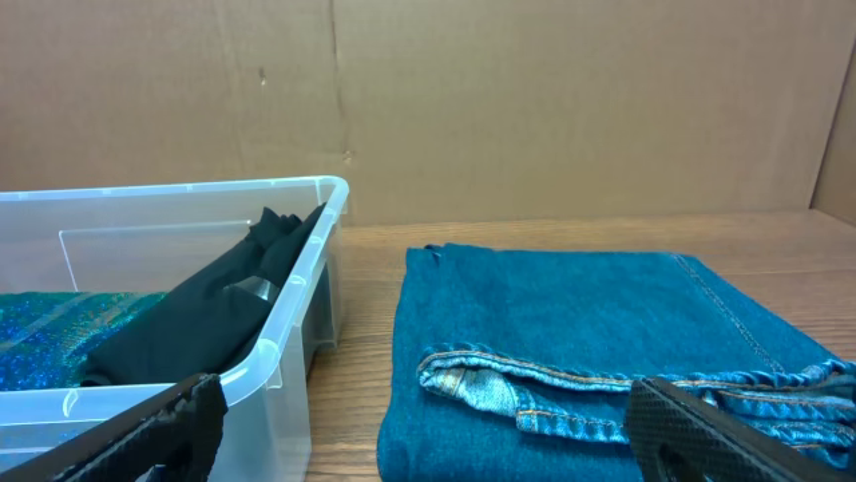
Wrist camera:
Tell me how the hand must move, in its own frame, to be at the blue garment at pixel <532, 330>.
Right: 82 mm / down: 129 mm / forward: 201 mm
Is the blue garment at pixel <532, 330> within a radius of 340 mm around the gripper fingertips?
Yes
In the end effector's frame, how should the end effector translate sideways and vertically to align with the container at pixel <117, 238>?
Left: 304 mm / down: 104 mm
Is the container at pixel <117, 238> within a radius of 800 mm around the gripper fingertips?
Yes
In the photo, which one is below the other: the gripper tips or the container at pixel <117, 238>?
The gripper tips
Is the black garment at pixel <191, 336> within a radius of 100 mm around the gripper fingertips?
No
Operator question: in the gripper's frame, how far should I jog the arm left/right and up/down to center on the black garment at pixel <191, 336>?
Left: 154 mm / down: 105 mm
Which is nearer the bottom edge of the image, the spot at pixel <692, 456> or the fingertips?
The spot at pixel <692, 456>
